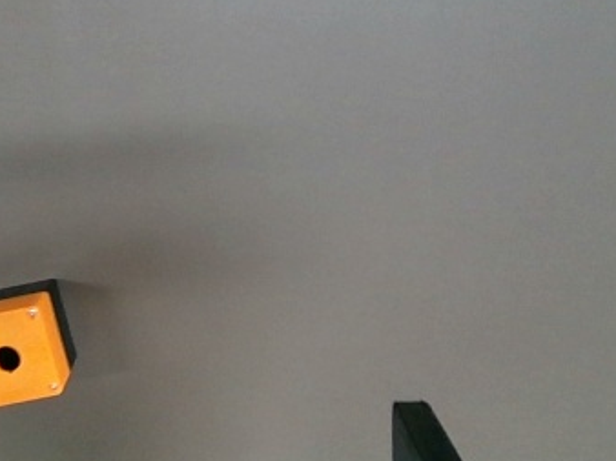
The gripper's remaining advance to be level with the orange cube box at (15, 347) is 377 mm.
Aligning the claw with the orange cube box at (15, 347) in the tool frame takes 156 mm left and 133 mm down.
